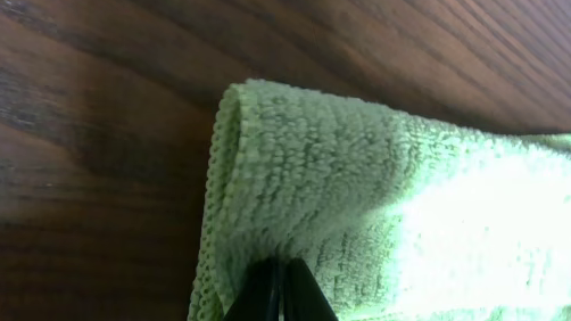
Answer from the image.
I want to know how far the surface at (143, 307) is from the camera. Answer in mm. 85mm.
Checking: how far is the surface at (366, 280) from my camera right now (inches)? 4.6in.
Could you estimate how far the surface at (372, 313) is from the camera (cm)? 12.3cm.
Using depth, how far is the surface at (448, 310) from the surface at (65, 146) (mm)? 146mm.
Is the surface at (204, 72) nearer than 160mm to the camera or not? Yes.
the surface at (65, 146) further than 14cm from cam No.
